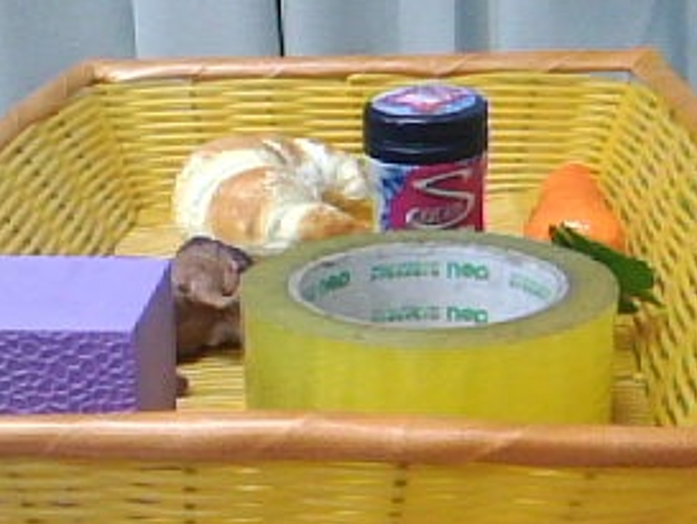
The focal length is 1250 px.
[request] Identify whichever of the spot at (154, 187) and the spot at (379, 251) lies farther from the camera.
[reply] The spot at (154, 187) is further away.
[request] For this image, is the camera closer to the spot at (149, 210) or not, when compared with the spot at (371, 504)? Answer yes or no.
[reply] No.
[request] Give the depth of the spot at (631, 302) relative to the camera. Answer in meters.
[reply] That's 0.443 metres.
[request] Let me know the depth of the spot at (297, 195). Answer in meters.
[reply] It's roughly 0.511 metres from the lens.
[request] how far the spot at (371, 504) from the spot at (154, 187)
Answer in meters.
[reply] Best guess: 0.361 metres.
